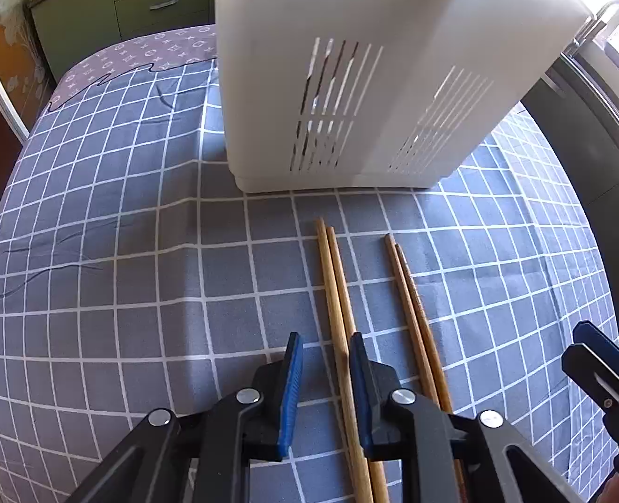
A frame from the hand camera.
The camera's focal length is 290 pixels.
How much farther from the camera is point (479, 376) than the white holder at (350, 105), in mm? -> 32
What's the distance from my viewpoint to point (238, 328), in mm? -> 129
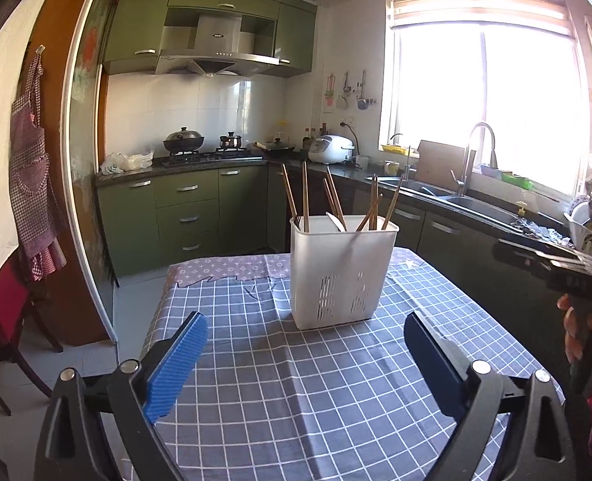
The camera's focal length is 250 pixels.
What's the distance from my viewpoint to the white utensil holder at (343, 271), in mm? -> 328
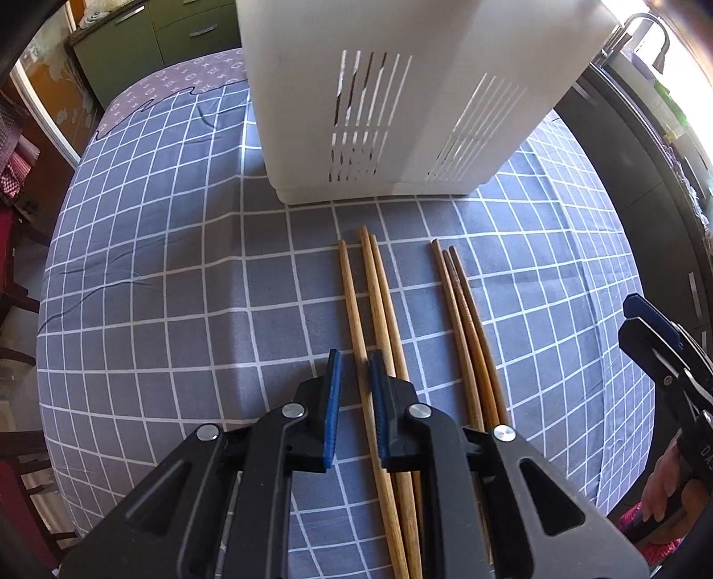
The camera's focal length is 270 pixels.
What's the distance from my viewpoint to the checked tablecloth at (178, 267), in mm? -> 132
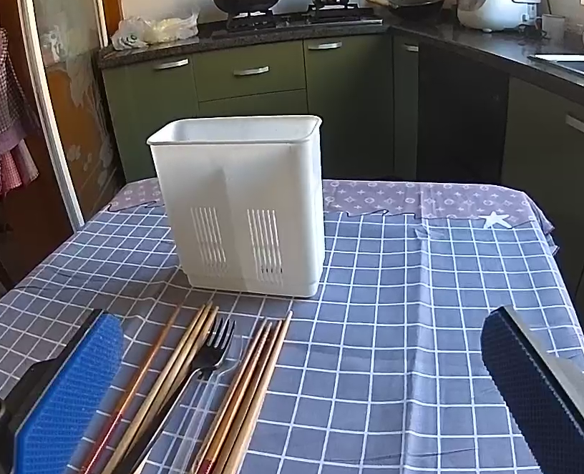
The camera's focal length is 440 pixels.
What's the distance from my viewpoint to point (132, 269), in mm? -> 476
